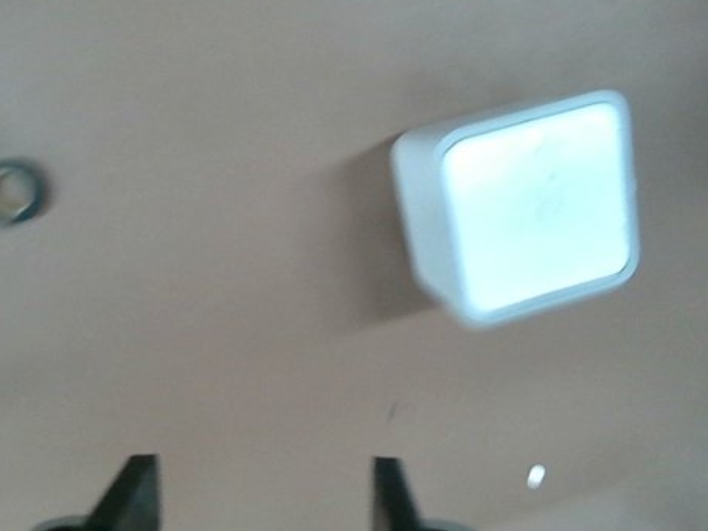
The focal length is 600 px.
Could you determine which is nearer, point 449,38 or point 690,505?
point 449,38

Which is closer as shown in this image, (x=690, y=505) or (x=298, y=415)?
(x=298, y=415)

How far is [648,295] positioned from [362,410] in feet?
1.021

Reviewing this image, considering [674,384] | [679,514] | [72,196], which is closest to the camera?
[72,196]

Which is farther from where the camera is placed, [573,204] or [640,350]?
[640,350]

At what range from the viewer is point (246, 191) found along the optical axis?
514 mm

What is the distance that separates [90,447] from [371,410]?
0.886ft

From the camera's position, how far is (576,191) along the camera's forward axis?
454 mm

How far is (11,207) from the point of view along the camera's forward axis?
47.3cm

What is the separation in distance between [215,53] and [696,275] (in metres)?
0.516

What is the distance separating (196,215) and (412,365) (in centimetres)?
25.1

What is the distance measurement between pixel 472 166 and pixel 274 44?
19.5 cm

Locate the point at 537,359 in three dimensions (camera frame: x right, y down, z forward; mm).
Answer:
(184, 95, 620)

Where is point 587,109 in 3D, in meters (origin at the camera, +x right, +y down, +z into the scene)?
(0.163, -0.109, 0.439)

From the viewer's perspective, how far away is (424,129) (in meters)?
0.508

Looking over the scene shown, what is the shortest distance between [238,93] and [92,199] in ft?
0.492

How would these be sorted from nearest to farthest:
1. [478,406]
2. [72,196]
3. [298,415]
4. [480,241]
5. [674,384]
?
[480,241]
[72,196]
[298,415]
[478,406]
[674,384]

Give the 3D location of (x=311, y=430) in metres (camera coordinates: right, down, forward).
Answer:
(-0.042, 0.162, 0.583)

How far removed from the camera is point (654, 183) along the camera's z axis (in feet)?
1.970

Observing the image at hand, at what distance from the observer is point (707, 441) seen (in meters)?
0.697

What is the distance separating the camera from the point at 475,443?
62.9 centimetres

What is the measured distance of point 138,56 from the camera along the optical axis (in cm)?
47.0

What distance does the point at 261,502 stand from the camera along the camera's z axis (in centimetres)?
59.1
